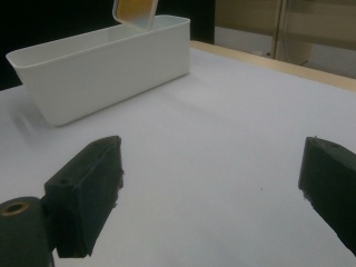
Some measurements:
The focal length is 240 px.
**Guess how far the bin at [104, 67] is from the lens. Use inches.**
13.2 in

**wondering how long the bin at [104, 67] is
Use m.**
0.250 m

